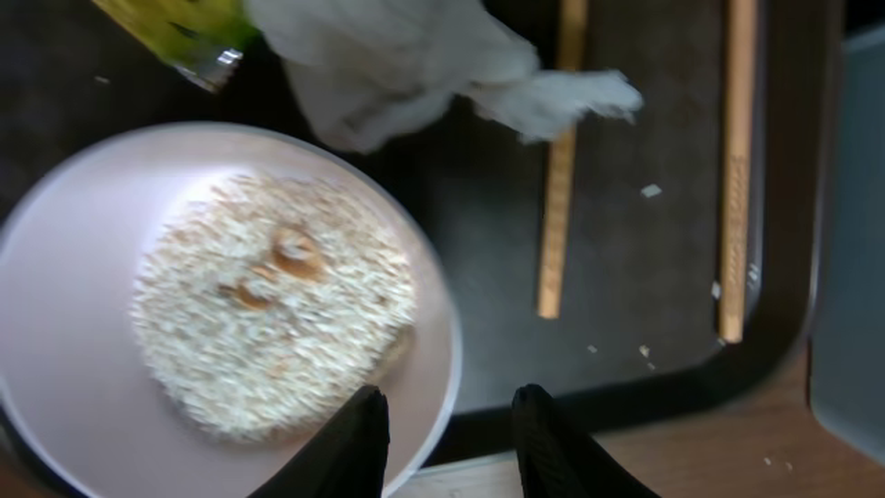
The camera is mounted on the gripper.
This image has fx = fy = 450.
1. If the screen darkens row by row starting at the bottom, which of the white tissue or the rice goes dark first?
the rice
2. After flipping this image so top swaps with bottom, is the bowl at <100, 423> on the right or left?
left
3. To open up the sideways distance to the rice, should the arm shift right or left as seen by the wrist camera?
right
